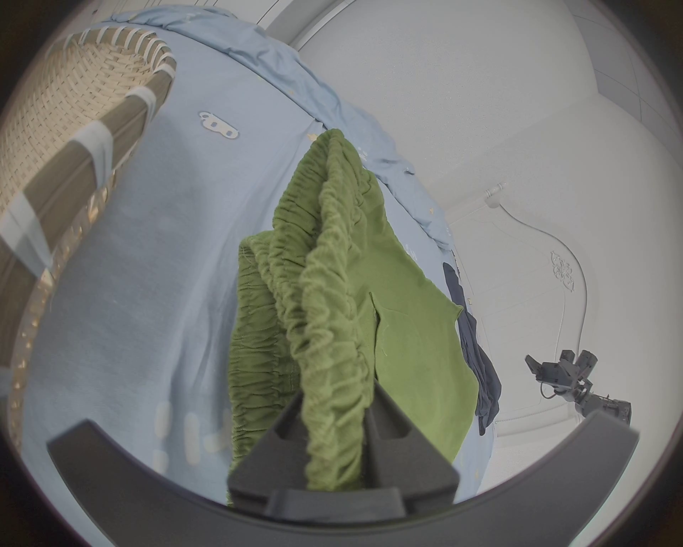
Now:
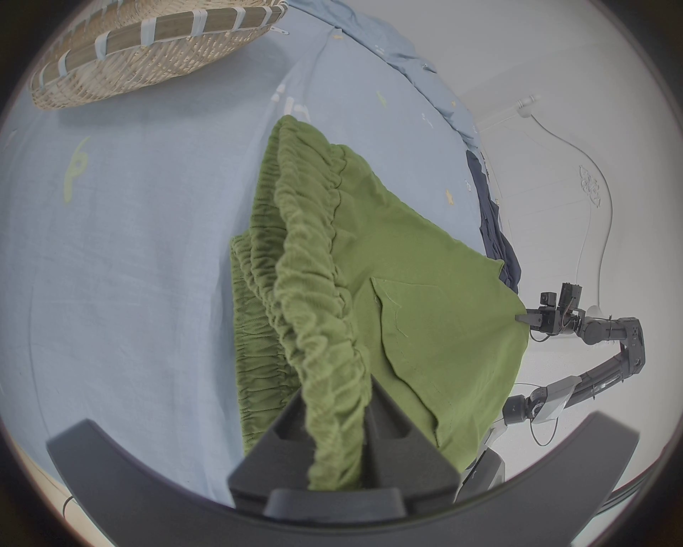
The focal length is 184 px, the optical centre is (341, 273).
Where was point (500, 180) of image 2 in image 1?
[470, 276]
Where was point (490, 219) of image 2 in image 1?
[469, 340]
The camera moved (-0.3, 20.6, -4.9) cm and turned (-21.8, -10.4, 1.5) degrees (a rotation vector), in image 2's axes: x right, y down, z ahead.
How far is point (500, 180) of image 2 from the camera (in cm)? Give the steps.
Match in image 1: (470, 276)
Lens distortion: too large to triangulate
Depth by eye ≈ 78.6 cm
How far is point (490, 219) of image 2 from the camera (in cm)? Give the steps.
Match in image 1: (469, 340)
Lens distortion: too large to triangulate
Depth by eye ≈ 51.9 cm
